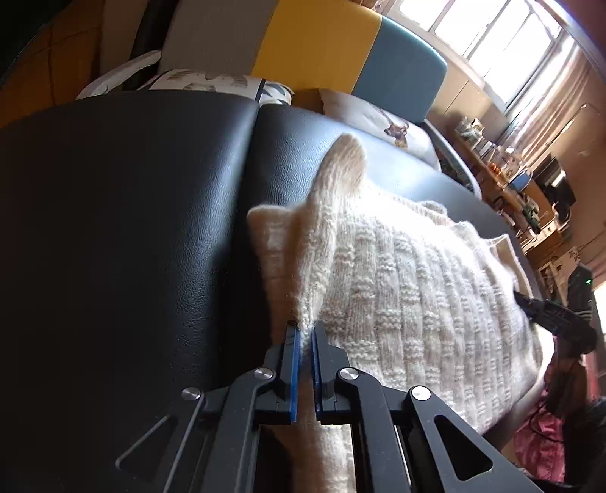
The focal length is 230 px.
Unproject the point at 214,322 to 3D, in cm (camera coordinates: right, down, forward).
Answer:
(-5.7, 3.8, 14.1)

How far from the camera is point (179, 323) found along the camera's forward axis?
0.13m

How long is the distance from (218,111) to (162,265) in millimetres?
251

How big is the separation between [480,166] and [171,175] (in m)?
1.31

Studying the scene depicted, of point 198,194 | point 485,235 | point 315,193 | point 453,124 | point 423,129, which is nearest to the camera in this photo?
point 315,193

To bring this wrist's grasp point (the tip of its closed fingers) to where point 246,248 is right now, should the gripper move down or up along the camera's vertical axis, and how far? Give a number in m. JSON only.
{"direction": "up", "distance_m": 0.047}

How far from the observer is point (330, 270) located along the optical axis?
0.14 metres

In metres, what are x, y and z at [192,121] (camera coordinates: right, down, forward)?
(-0.143, -0.187, 0.236)

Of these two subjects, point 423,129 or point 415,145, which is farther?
point 423,129

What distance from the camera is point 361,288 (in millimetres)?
145

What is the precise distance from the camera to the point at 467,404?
0.12 meters

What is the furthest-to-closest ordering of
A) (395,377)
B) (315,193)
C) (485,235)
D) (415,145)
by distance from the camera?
(415,145)
(485,235)
(315,193)
(395,377)

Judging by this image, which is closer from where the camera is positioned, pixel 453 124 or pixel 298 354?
pixel 298 354

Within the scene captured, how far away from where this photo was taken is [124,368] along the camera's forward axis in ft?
0.33

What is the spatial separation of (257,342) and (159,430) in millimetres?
96

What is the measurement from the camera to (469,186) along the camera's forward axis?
2.029 ft

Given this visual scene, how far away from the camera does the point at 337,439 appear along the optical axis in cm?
9.9

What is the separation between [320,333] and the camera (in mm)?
108

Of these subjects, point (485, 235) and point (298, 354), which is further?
point (485, 235)

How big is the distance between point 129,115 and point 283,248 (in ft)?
1.05

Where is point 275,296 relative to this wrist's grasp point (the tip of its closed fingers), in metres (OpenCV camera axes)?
(-0.015, -0.016, 0.001)

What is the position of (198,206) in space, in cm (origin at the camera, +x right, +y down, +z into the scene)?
(-8.8, -4.9, 17.8)

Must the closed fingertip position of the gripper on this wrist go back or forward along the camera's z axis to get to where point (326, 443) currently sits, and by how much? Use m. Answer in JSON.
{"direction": "back", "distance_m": 0.035}

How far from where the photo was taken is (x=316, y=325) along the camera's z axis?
11.7 cm

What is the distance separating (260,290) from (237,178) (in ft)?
0.39

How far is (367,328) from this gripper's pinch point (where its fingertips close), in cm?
4.1

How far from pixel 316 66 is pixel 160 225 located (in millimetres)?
832
